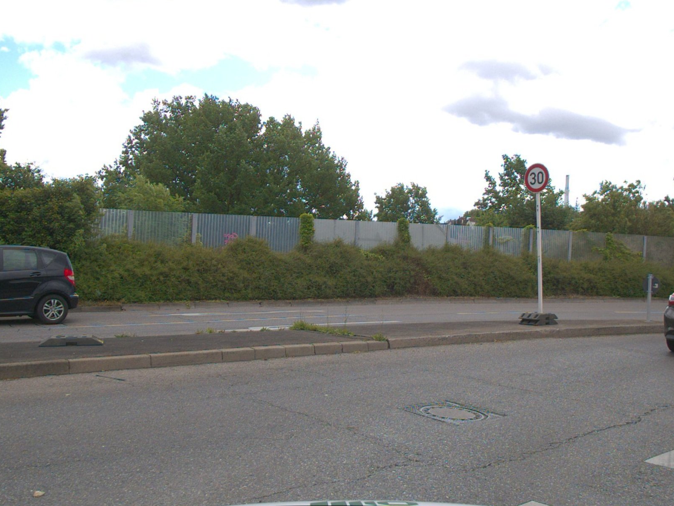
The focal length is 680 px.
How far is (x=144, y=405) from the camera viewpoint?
21.9 ft

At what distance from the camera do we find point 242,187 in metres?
42.5

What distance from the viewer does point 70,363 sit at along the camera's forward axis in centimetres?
799

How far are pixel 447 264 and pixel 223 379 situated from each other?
17.6 m

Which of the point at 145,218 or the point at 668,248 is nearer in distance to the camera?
the point at 145,218

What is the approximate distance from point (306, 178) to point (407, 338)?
111 ft

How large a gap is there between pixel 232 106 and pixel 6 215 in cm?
3174

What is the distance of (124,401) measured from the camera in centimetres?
677

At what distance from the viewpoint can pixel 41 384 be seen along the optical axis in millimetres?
7472

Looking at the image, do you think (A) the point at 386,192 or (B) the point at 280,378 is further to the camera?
(A) the point at 386,192

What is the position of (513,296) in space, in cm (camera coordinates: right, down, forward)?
(652, 154, 2521)

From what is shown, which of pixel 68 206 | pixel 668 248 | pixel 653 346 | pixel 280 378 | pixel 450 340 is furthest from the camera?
pixel 668 248

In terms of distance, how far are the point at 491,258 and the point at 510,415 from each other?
19.7 meters

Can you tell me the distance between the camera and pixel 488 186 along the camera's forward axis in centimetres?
6068

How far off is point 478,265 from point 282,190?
19.2 m

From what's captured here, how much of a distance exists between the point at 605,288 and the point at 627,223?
402 centimetres

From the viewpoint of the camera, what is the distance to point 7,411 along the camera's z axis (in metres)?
6.31

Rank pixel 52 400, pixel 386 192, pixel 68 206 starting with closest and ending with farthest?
pixel 52 400 → pixel 68 206 → pixel 386 192

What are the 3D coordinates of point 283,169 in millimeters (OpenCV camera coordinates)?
(-3665, -5477, 46634)

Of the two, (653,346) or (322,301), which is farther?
(322,301)

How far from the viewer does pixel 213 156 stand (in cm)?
4791

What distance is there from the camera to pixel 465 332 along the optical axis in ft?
40.1

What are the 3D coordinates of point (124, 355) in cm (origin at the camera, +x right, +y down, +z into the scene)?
(-272, 125, 870)
